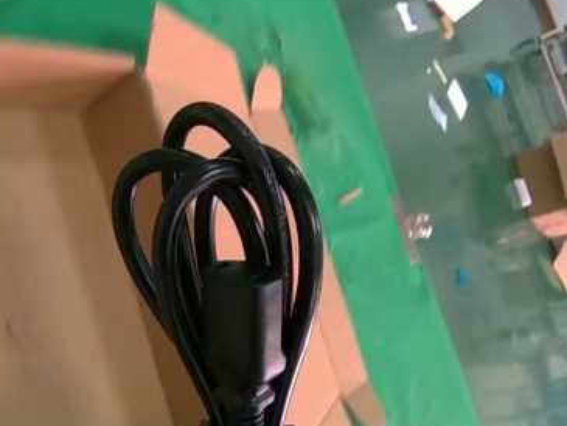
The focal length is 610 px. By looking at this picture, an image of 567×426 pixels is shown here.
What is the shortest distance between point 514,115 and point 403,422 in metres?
4.844

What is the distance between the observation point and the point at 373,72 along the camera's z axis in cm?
305.3

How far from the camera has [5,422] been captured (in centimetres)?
24.9

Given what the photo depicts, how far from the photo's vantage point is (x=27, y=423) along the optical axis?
0.845ft

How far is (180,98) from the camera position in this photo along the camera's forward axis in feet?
1.187

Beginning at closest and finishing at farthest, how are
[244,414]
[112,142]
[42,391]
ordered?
[244,414] < [42,391] < [112,142]

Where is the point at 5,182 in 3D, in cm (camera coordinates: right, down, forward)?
(-13.7, -1.5, 28.6)

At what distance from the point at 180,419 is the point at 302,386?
11.1 centimetres

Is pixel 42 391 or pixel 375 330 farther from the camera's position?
pixel 375 330

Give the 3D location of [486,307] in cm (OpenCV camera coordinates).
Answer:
(108.2, 50.5, 339.6)

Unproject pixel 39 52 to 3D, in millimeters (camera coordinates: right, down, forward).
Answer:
(-111, -73, 267)

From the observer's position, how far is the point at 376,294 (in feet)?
1.874

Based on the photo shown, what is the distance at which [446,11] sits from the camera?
12.769ft

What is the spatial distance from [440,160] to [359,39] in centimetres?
84.5

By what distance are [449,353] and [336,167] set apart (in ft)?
0.795

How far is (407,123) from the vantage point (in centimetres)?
319.0

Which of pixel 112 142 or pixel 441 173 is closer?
pixel 112 142

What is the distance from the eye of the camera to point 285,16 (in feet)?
1.951

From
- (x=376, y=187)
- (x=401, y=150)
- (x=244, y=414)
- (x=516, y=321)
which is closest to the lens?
(x=244, y=414)

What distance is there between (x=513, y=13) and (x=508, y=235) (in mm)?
2984

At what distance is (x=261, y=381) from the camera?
0.130 m

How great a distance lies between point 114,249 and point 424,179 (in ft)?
9.684

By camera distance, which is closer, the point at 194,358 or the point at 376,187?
the point at 194,358
